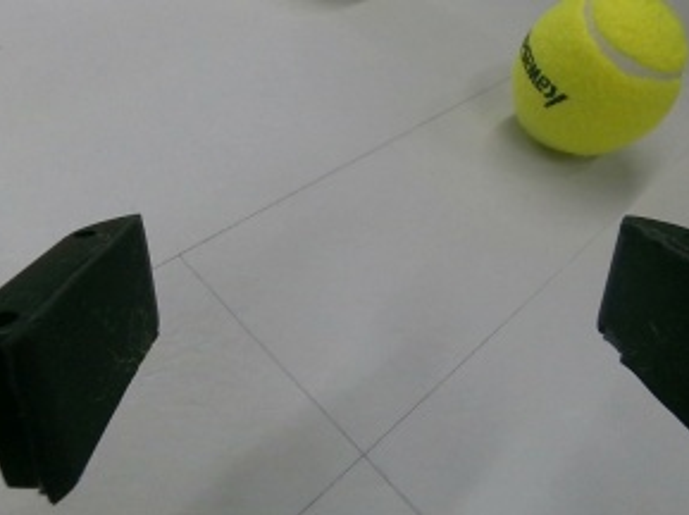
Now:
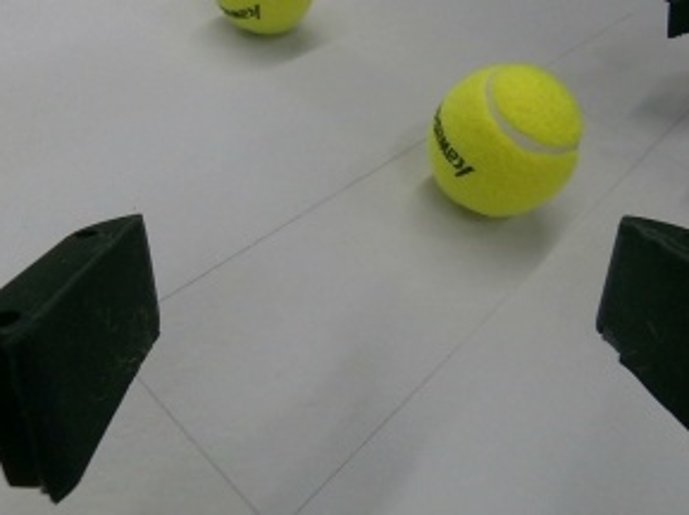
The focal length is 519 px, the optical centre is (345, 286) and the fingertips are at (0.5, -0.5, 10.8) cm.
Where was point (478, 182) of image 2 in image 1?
[570, 112]
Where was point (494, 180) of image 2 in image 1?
[590, 108]
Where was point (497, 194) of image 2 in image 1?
[590, 125]
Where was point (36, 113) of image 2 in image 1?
[104, 47]
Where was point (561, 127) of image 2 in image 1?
[668, 49]
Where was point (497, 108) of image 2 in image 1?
[597, 28]
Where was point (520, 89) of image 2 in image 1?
[625, 8]
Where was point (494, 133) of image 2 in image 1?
[593, 55]
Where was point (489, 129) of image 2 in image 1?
[588, 52]
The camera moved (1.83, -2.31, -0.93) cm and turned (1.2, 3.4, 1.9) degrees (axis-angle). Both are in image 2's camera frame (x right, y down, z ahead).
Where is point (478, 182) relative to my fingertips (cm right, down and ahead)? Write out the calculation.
Match in image 1: (570, 112)
Lens distortion: small
Without the rotation = (570, 112) rotated by (-1.2, -3.4, -1.9) degrees = (527, 121)
Disparity in y = 121 - 182 = -61 px
Pixels from centre = 121 - 286 = -165 px
Depth = (focal length * move down - pixels from centre * move ahead) / disparity = (519 * (-2.31) - (-165) * (-0.93)) / (-61) = (-1198.89 - 153.45) / (-61) = -1352.34 / (-61) = 22.2 cm
Right of the camera = (x - centre x) * depth / focal length = (478 - 345) * 22.2 / 519 = 5.7 cm
Down from the camera = (y - centre y) * depth / focal length = (182 - 286) * 22.2 / 519 = -4.4 cm
Offset = (right, down, depth) - fingertips = (5.7, -4.4, 22.2) - (0.5, -0.5, 10.8) = (5.2, -3.9, 11.4) cm
Between the fingers? no
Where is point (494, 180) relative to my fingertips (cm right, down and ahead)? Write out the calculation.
Match in image 1: (590, 108)
Lens distortion: small
Without the rotation = (590, 108) rotated by (-1.2, -3.4, -1.9) degrees = (546, 117)
Disparity in y = 117 - 180 = -63 px
Pixels from centre = 117 - 286 = -169 px
Depth = (focal length * move down - pixels from centre * move ahead) / disparity = (519 * (-2.31) - (-169) * (-0.93)) / (-63) = (-1198.89 - 157.17) / (-63) = -1356.06 / (-63) = 21.5 cm
Right of the camera = (x - centre x) * depth / focal length = (494 - 345) * 21.5 / 519 = 6.2 cm
Down from the camera = (y - centre y) * depth / focal length = (180 - 286) * 21.5 / 519 = -4.4 cm
Offset = (right, down, depth) - fingertips = (6.2, -4.4, 21.5) - (0.5, -0.5, 10.8) = (5.7, -3.9, 10.7) cm
Between the fingers? no
